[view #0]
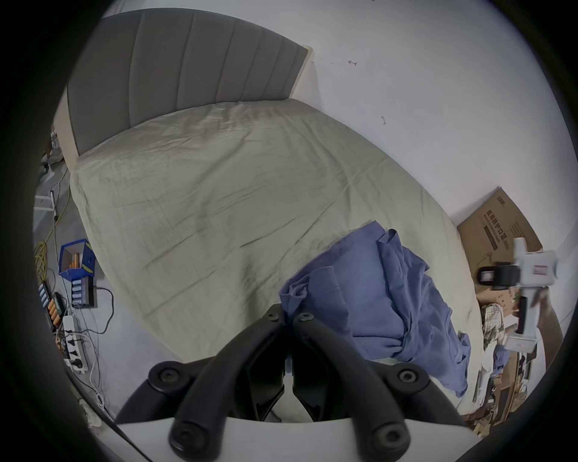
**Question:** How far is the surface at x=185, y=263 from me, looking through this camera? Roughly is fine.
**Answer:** Around 172 mm

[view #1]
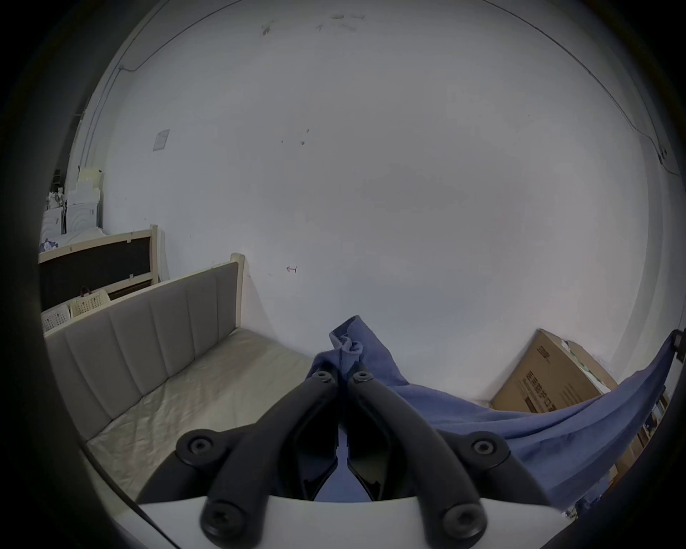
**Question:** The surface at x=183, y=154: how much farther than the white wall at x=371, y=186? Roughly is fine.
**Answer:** Around 148 mm

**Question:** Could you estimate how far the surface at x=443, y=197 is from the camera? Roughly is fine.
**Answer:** Around 658 mm

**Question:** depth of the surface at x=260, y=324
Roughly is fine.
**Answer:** Around 980 mm

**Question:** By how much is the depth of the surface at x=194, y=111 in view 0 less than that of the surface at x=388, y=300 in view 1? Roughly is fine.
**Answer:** 416 mm

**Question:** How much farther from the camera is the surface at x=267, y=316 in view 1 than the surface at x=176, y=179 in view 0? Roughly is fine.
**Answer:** 727 mm

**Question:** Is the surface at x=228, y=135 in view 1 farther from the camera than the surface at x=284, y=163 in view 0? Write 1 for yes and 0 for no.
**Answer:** 1

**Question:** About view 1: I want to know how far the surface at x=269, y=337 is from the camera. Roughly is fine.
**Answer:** Around 980 mm

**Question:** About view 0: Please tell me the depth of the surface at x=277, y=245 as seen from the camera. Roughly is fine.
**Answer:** Around 233 mm

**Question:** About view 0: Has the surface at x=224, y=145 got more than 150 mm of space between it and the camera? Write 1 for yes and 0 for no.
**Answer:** 1

